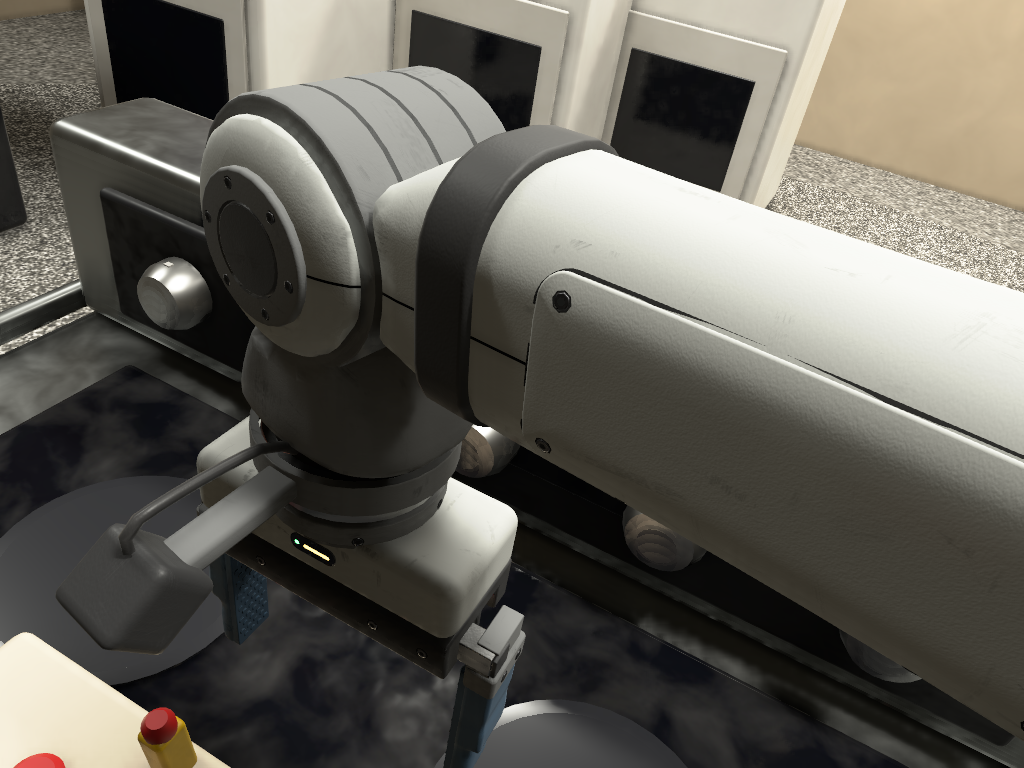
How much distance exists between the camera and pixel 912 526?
118 mm

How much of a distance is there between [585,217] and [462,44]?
3.141 meters

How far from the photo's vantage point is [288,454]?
0.248 metres

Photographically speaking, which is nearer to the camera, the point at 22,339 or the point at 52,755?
the point at 52,755

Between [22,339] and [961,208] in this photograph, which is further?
[961,208]

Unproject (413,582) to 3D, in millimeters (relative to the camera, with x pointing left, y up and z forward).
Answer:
(32, -64, 252)

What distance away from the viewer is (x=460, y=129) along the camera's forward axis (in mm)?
200

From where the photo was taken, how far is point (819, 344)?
12.4 centimetres

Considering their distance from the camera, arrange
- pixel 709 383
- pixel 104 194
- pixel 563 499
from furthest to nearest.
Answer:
1. pixel 104 194
2. pixel 563 499
3. pixel 709 383

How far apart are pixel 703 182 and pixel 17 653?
10.528 ft

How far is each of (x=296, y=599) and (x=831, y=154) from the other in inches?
189.61

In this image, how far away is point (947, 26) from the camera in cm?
409.1

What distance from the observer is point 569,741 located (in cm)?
49.3

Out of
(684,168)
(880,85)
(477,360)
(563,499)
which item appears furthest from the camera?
(880,85)

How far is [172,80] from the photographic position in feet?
9.145

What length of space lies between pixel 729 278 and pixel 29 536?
582 mm

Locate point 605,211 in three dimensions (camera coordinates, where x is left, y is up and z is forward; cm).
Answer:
(-1.8, 3.3, 14.9)

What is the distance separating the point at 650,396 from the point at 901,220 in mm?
4354

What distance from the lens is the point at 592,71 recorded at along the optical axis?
9.942 feet

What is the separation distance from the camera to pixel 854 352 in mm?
121

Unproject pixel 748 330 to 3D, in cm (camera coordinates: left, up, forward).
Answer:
(-3.9, 0.9, 12.9)

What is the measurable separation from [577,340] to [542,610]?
1.514 ft

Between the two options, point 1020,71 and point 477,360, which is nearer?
point 477,360
